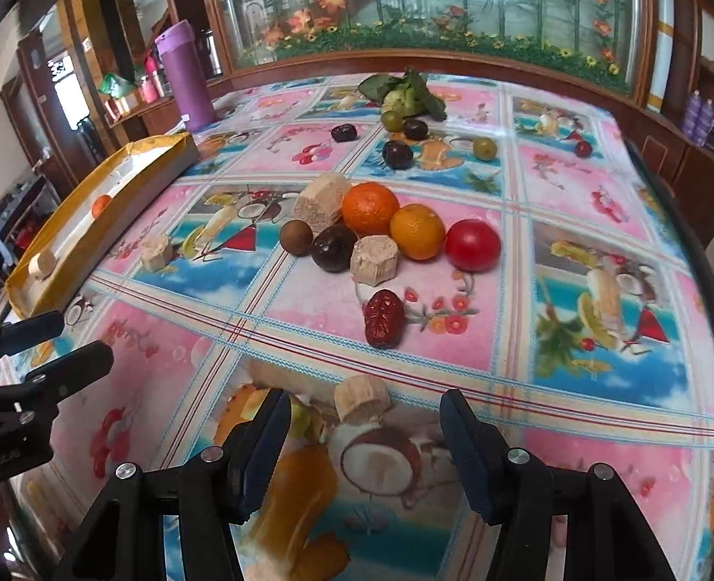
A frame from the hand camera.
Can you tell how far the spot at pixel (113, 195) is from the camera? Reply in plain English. About 34.0 centimetres from the camera.
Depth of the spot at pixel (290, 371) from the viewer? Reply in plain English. That's 14.5 centimetres.
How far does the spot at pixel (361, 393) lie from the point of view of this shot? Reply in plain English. Looks like 11.9 centimetres.
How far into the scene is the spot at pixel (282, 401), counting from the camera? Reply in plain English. The camera is 10.6 centimetres from the spot at pixel (282, 401).
